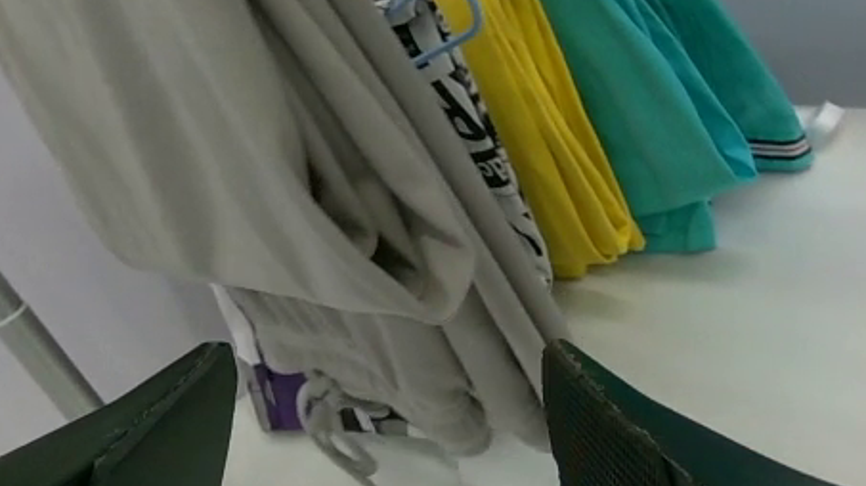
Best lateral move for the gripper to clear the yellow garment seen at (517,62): left.
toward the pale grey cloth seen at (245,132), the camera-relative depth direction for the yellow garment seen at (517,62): closer
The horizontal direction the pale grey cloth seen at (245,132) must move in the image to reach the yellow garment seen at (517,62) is right.
